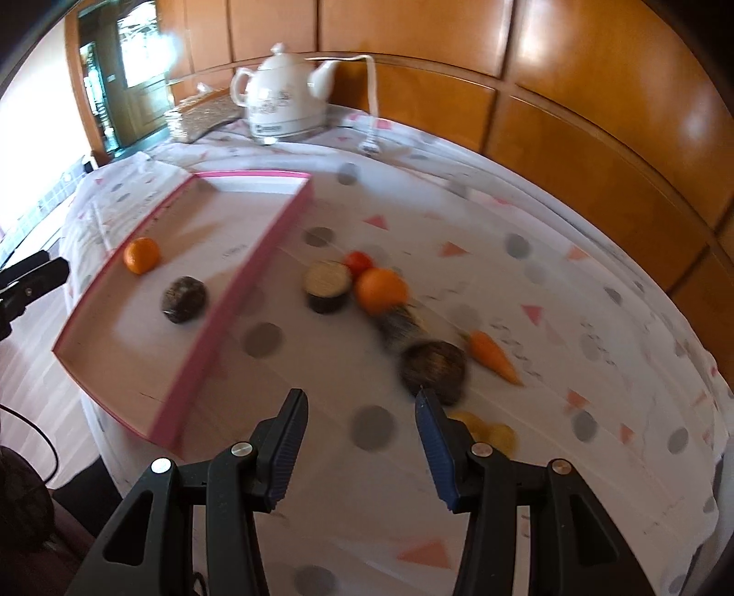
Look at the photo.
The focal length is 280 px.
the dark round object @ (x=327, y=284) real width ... 0.03 metres
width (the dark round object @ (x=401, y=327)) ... 0.03 metres
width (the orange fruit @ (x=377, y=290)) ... 0.04 metres
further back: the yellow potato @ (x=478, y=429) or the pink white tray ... The pink white tray
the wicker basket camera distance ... 0.44 metres
